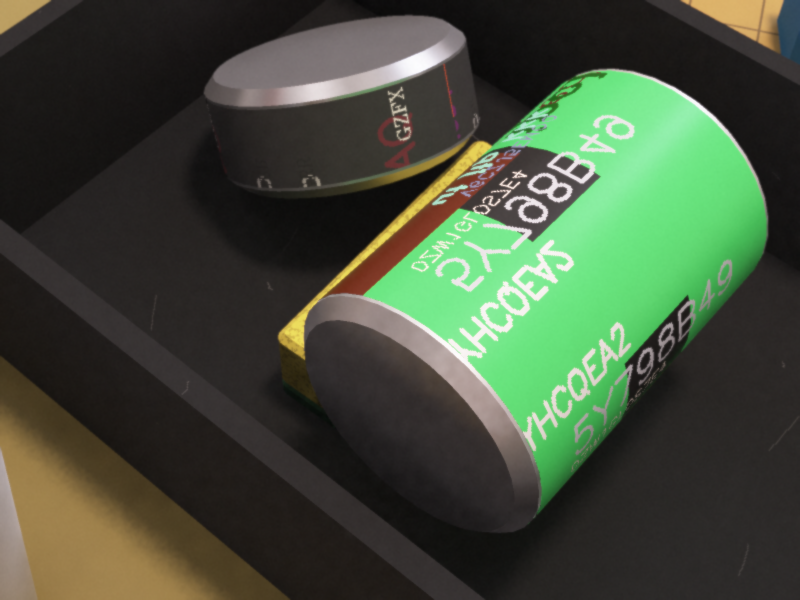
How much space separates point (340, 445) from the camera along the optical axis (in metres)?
0.40

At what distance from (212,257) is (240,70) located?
0.06 m

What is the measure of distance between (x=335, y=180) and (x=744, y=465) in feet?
0.49

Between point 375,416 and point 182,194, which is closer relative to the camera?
point 375,416

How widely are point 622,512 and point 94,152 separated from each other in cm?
21.1

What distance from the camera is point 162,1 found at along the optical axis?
43.5 cm

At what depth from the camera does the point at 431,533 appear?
38.4 centimetres

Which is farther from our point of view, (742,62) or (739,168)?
(742,62)

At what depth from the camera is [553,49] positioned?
0.45 meters

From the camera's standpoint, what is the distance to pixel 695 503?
15.39 inches

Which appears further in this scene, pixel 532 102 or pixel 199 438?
pixel 532 102

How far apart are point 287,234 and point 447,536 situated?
121mm

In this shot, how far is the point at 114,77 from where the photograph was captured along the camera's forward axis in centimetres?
43.7

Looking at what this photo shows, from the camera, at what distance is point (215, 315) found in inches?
16.77

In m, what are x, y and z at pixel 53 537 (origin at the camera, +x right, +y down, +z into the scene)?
(-0.100, 0.068, 0.384)

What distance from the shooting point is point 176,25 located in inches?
17.62

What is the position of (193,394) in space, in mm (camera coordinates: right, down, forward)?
(-50, 23, 325)

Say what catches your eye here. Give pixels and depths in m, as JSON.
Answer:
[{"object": "can", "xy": [343, 106], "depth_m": 0.389}]
